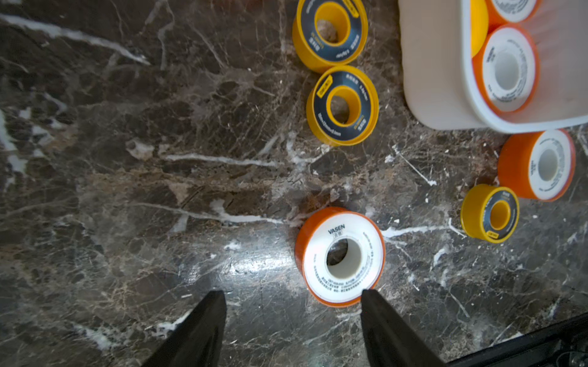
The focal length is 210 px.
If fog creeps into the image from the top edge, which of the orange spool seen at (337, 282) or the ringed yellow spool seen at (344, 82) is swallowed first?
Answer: The ringed yellow spool
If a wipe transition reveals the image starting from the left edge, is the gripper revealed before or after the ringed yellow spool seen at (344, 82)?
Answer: Before
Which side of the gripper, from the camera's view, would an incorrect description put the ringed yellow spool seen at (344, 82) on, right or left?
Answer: Left
